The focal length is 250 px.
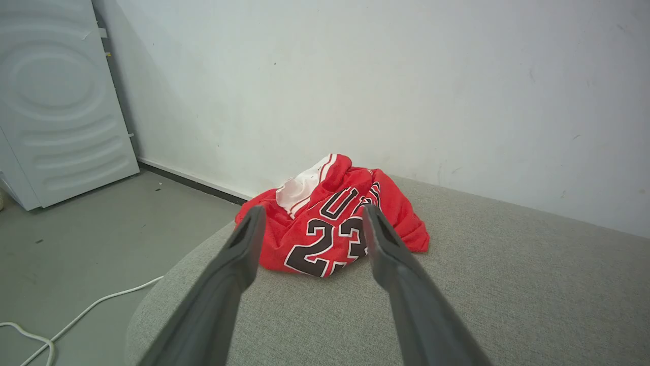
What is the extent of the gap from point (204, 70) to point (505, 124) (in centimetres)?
95.4

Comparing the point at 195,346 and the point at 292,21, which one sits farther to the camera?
the point at 292,21

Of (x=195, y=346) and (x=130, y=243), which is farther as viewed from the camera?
(x=130, y=243)

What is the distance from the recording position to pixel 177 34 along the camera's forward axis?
2.960 feet

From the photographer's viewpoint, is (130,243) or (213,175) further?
(213,175)

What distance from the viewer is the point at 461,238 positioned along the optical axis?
1.127 ft

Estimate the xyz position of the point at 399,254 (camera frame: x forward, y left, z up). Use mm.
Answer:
(78, -24, -25)

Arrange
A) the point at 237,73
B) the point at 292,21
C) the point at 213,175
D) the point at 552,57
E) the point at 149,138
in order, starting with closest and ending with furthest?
the point at 552,57
the point at 292,21
the point at 237,73
the point at 213,175
the point at 149,138

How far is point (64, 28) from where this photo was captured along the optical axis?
921 millimetres

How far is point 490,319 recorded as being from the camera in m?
0.241

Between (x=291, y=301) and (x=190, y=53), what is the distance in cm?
97.7

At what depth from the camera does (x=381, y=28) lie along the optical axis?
1.941ft

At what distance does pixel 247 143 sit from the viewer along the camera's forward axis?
96.2cm

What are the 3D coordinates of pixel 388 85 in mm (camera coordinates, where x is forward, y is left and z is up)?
(637, -166, 229)

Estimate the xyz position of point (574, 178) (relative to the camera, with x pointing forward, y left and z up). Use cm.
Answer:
(52.3, -54.9, -0.7)

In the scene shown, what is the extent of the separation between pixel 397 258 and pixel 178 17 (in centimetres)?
111.8

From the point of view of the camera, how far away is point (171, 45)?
93.9 centimetres

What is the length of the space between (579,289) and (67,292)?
114.5 centimetres

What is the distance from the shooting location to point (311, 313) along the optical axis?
0.259 meters

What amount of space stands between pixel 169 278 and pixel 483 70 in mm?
693

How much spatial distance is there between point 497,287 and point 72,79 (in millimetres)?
1524

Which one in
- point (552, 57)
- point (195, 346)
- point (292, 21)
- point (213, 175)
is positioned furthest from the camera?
point (213, 175)

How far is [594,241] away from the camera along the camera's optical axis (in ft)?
1.155
